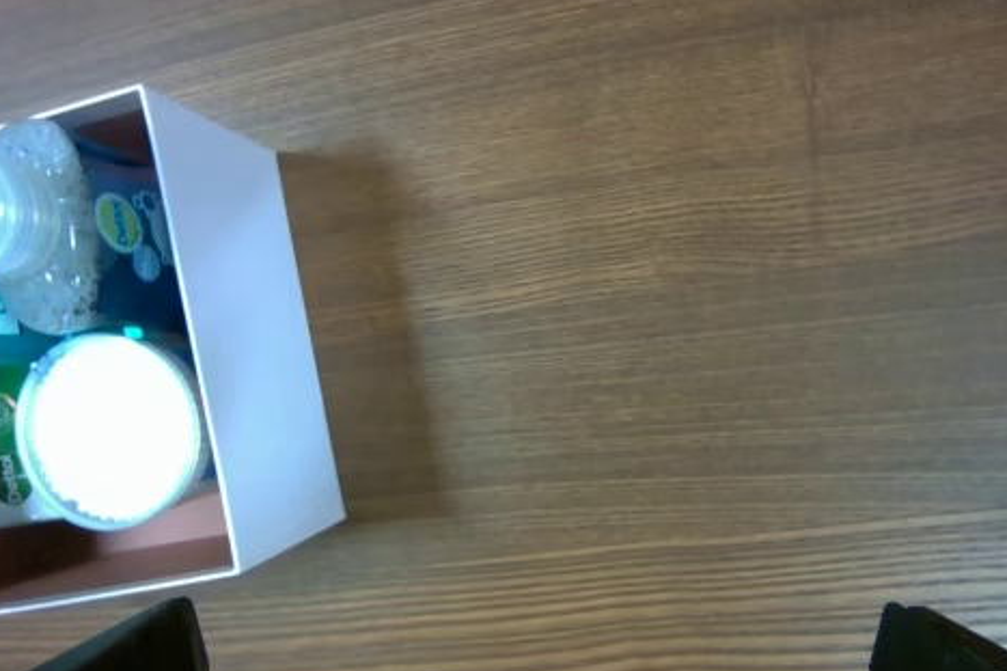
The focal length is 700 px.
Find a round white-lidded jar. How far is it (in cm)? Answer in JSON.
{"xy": [111, 411], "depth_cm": 28.3}
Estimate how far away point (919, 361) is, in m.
0.310
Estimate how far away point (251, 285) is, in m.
0.306
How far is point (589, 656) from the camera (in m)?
0.339
